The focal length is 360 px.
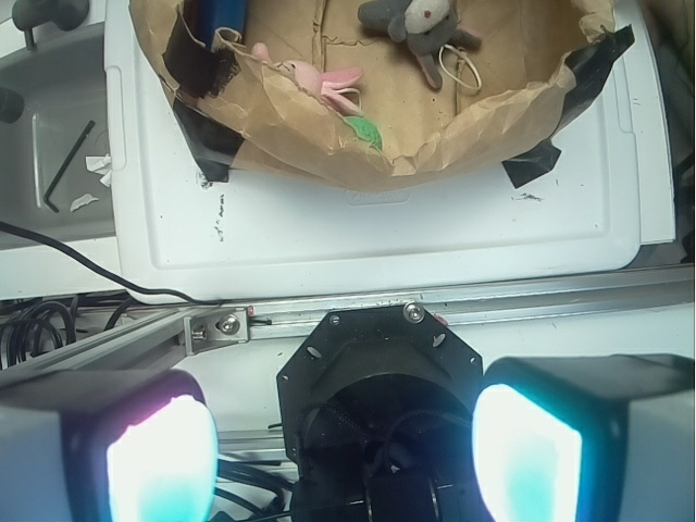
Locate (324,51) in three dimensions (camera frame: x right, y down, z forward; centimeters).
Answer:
(-0.5, -17.5, 28.6)

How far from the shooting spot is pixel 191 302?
1.085ft

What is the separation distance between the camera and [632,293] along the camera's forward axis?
306 mm

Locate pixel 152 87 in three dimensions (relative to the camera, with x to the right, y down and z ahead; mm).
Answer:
(-166, -167, 323)

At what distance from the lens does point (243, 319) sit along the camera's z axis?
1.034ft

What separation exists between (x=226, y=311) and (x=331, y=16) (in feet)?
0.863

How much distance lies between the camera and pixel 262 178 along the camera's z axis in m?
0.319

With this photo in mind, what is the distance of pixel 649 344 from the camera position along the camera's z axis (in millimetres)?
306

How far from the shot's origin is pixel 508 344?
1.027 feet

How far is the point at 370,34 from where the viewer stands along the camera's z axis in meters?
0.283

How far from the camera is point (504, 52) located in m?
0.260

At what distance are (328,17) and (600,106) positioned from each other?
0.810 feet

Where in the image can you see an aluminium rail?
[435,310]

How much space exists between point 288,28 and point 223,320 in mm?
251
